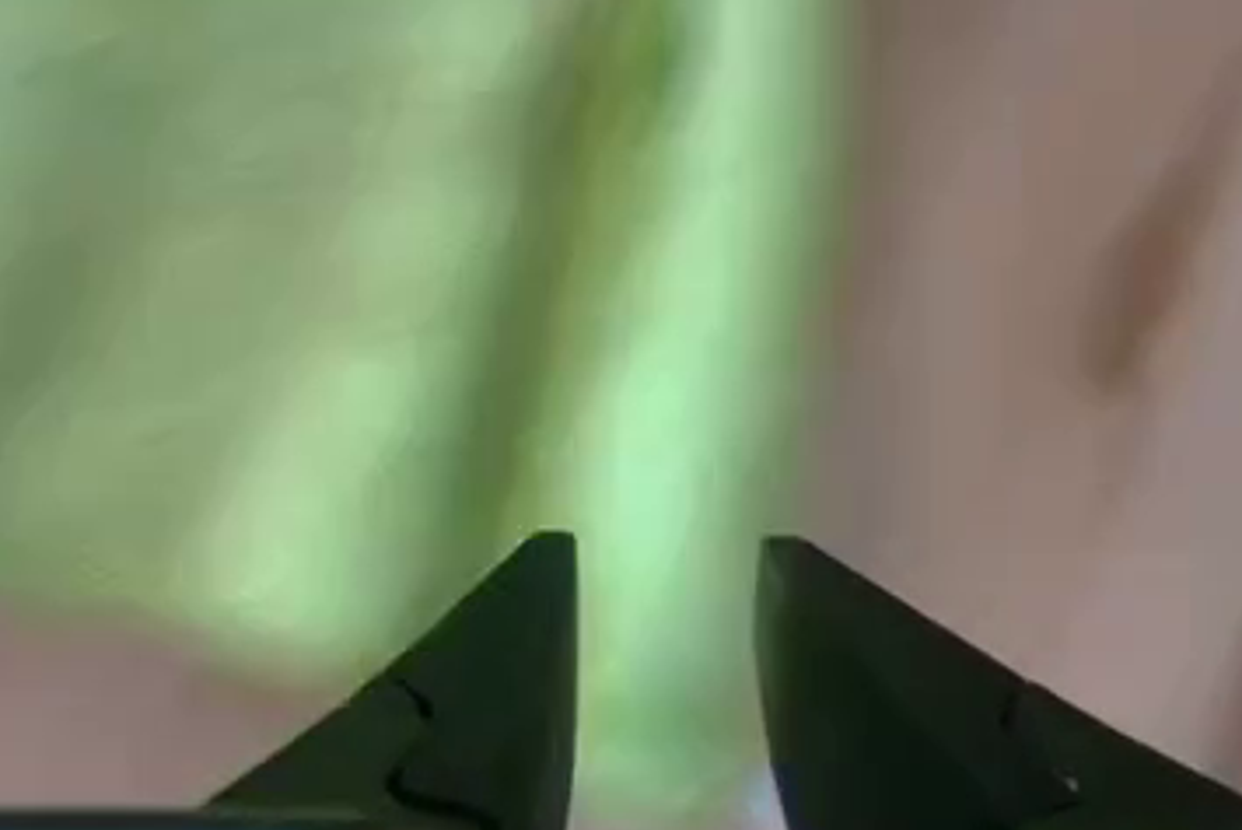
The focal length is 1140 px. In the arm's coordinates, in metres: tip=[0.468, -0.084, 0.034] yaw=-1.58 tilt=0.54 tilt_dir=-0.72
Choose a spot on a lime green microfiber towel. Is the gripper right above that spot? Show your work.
Lime green microfiber towel: pixel (141, 141)
Spot straight below the gripper: (541, 558)
Error right in the picture ≈ -0.050 m
Error up in the picture ≈ 0.050 m
Picture right, in the arm's axes = (cos(yaw), sin(yaw)) = (cos(-1.58), sin(-1.58)) = (-0.009, -1.000)
Picture up, in the arm's axes = (-sin(yaw), cos(yaw)) = (1.000, -0.009)
Move = error right × picture right + error up × picture up = -0.050 × (-0.009, -1.000) + 0.050 × (1.000, -0.009) = (0.050, 0.050) m
Goal = tip + move = (0.468, -0.084) + (0.050, 0.050) = (0.518, -0.034) m
Length of the move = √(0.050² + 0.050²) = 0.071 m
Lined up (within 0.02 m)? 0.071 ≥ 0.02, so no
